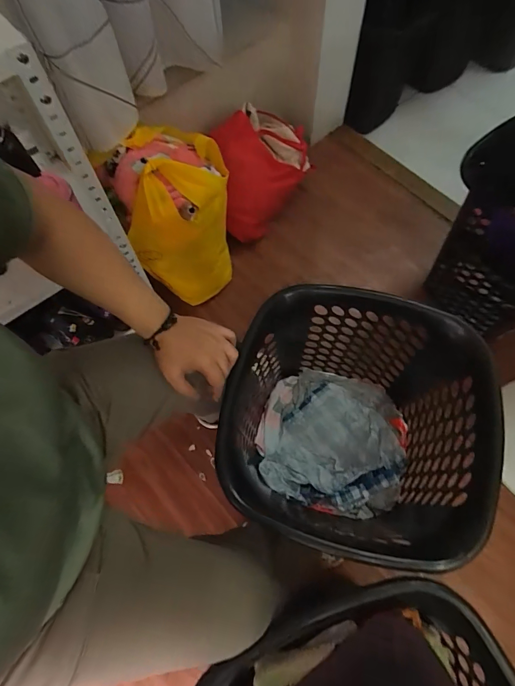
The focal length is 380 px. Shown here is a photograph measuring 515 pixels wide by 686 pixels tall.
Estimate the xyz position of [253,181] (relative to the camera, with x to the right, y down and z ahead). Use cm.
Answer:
(-1.2, -49.7, 115.6)

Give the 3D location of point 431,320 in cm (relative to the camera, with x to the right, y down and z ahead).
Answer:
(29.2, -3.8, 63.0)

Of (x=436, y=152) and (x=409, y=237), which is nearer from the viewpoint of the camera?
(x=409, y=237)

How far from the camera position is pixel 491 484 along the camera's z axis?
0.528 meters

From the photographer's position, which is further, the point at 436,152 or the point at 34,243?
the point at 436,152

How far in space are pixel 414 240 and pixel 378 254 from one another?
11.7cm

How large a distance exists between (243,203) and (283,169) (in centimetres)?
15.7

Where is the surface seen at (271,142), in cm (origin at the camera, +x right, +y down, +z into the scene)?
(4.3, -62.2, 116.8)

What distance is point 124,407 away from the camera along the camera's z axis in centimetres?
57.3

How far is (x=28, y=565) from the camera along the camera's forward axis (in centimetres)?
26.4

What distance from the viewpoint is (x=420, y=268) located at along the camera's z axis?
1127 millimetres

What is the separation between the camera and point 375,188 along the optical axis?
130.0 cm

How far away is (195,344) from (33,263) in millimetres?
217

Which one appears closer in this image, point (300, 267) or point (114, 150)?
point (114, 150)

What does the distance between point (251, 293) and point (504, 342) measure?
2.363 ft

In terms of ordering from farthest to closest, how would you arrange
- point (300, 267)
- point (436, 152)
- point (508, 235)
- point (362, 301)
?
1. point (436, 152)
2. point (300, 267)
3. point (508, 235)
4. point (362, 301)

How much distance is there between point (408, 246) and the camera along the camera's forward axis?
120.7 centimetres

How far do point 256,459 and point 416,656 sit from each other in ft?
1.332

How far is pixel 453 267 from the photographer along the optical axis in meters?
0.960

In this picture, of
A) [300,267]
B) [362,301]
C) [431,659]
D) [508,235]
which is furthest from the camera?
[300,267]

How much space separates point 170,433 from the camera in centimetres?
98.1

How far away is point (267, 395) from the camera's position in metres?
0.845

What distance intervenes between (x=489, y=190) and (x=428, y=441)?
50.4cm
